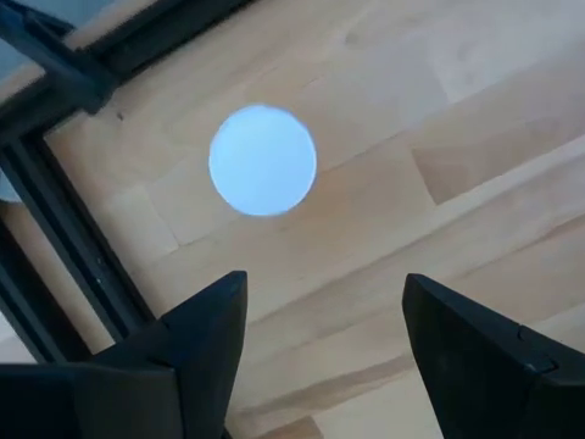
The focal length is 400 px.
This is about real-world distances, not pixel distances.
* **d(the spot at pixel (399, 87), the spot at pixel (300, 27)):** 2.5 inches.
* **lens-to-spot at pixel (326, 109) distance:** 8.7 inches.
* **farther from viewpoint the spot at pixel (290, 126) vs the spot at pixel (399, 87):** The spot at pixel (399, 87).
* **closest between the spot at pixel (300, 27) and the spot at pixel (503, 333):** The spot at pixel (503, 333).
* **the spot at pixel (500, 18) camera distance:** 8.1 inches.
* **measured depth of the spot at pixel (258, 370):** 10.3 inches.
